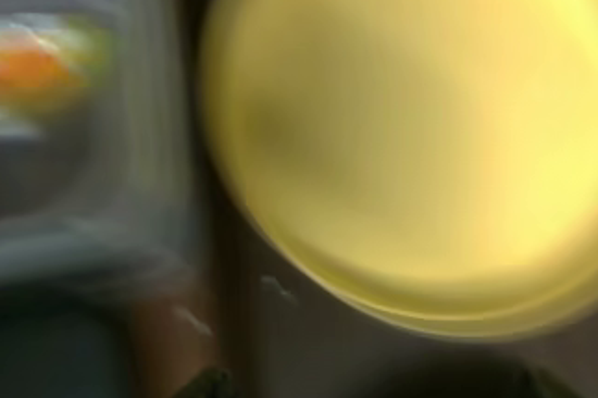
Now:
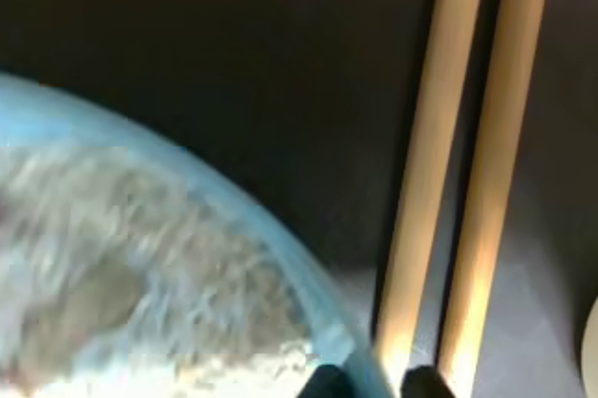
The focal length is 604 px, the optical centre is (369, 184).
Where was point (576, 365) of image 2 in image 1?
out of view
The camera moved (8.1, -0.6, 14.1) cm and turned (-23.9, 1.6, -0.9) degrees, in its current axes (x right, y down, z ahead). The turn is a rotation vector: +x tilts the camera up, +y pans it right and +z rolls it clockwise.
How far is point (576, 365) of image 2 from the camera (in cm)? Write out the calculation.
Same point in image 1: out of view, so can't triangulate
Depth ~ 12.9 cm
